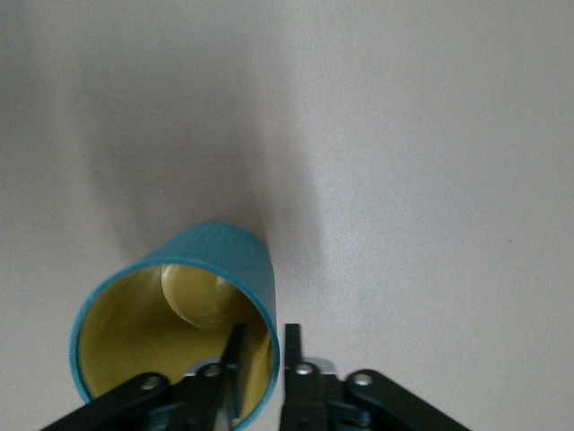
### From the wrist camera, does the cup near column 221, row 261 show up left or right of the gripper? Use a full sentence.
Measured against the claw, the cup near column 221, row 261 lies left.

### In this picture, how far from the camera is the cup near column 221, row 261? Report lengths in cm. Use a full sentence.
The cup near column 221, row 261 sits 15.6 cm from the camera.

